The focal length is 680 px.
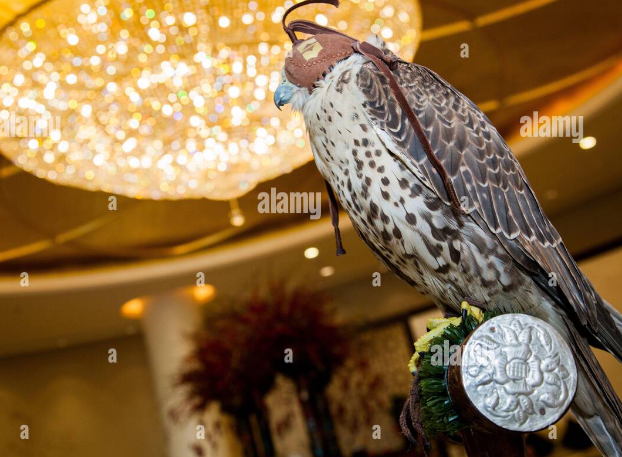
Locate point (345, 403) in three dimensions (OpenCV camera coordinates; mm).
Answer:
(371, 1897, 7434)

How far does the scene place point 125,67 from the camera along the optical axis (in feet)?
11.6

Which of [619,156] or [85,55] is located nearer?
[85,55]

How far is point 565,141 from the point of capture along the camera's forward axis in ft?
22.6

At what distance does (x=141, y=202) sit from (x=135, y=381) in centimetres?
653

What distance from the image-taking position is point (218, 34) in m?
3.46

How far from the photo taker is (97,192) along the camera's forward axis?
620cm

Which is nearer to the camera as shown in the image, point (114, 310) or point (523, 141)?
point (523, 141)

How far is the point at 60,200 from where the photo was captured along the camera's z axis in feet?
20.3

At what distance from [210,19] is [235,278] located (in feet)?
20.1

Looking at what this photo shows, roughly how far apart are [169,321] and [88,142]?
5585mm

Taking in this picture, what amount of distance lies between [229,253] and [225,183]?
4005mm

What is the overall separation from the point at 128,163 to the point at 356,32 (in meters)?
1.63

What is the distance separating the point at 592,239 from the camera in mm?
9621

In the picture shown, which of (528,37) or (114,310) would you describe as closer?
(528,37)

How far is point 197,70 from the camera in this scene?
3673mm

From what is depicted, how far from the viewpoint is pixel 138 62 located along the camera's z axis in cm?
355

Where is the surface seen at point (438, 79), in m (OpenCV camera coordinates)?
(0.23, -0.27, 1.24)

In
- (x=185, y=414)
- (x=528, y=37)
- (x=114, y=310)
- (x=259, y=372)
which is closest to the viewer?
(x=259, y=372)

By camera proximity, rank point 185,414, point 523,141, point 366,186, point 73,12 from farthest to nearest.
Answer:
point 185,414, point 523,141, point 73,12, point 366,186

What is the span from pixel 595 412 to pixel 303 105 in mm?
653

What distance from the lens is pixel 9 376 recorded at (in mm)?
11527

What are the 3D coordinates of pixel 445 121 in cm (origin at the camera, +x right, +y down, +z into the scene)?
(23, -18, 117)
